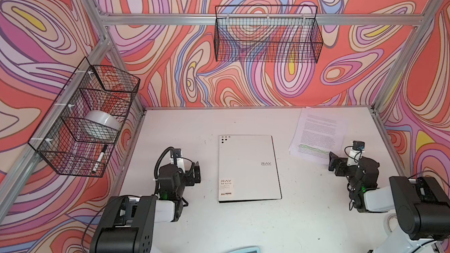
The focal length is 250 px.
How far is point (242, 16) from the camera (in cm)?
90.6
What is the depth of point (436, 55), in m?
0.87
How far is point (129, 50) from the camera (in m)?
1.02
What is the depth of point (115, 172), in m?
1.04
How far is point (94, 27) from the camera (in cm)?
90.9
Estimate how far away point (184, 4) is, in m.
0.91
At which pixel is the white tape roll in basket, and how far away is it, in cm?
(99, 119), 74.7 cm
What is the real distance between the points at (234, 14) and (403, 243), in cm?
88.7
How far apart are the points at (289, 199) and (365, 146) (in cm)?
33.3
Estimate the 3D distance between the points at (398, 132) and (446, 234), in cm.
71.0
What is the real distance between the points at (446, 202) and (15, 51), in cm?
103.0
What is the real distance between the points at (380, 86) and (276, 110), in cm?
51.5
